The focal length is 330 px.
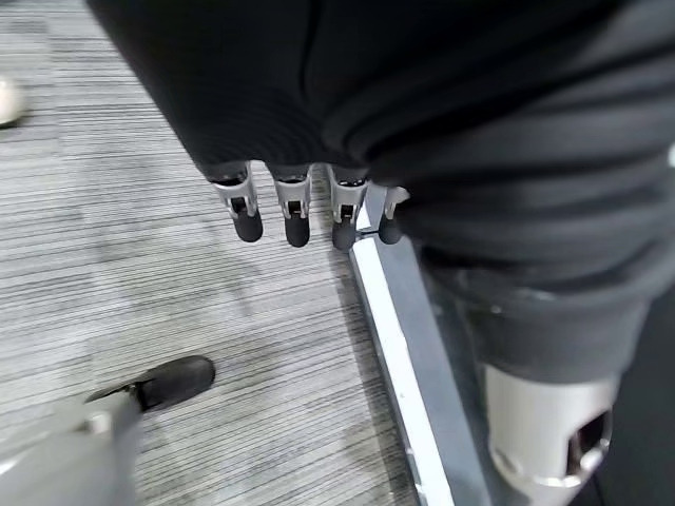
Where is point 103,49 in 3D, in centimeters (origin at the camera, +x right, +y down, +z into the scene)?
(-44.6, -41.3, 60.8)

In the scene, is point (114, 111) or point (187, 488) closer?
point (187, 488)

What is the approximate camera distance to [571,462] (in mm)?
72

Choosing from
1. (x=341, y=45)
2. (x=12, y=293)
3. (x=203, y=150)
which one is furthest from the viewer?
(x=12, y=293)

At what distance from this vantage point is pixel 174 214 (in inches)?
23.38

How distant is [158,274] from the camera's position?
56.7 centimetres

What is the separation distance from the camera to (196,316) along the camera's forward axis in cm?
57.4

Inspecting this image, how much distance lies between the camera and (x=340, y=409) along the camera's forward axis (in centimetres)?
63.0

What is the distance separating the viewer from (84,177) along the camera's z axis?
55.9 cm

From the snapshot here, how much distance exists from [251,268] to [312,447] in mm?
347

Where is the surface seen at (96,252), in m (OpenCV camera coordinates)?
(-0.408, -0.032, 0.544)

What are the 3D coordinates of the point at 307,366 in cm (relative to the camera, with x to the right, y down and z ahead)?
(-7.1, 17.9, 62.3)

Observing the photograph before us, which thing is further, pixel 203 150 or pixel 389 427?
pixel 389 427

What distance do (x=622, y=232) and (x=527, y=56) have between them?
2.8cm

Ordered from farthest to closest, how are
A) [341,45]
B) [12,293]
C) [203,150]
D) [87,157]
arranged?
[87,157], [12,293], [203,150], [341,45]

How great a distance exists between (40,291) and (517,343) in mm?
673

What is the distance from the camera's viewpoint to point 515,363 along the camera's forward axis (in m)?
0.065

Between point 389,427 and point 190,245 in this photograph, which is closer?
point 190,245

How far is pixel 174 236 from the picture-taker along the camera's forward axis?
587 millimetres

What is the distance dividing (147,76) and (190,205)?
0.610 metres

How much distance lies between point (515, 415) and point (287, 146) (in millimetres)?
75

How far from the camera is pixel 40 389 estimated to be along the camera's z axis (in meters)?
0.487
